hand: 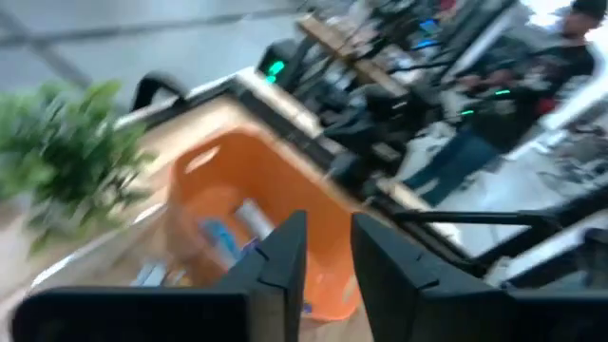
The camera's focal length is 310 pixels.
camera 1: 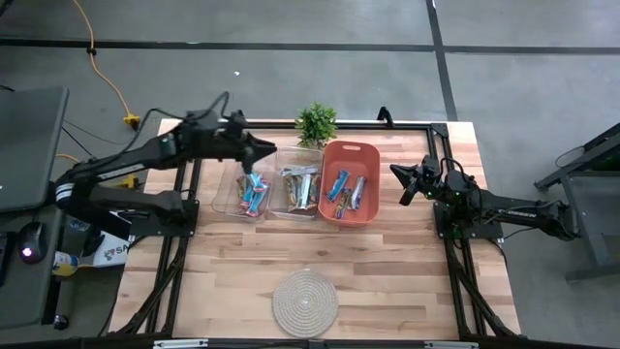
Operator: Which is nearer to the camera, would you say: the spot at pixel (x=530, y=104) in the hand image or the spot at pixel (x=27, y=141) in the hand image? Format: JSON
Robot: {"estimate": "spot at pixel (x=27, y=141) in the hand image"}
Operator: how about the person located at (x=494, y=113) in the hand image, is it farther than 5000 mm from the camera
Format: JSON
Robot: {"estimate": false}
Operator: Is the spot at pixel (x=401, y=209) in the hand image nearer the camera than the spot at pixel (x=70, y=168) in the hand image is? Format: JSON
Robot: {"estimate": false}
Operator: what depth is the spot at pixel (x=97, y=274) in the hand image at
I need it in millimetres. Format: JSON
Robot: {"estimate_mm": 346}
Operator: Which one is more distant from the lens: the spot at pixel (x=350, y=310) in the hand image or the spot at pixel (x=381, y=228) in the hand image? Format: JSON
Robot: {"estimate": "spot at pixel (x=350, y=310) in the hand image"}
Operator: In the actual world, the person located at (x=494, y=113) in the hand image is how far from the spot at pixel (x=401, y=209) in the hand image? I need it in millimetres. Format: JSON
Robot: {"estimate_mm": 1869}
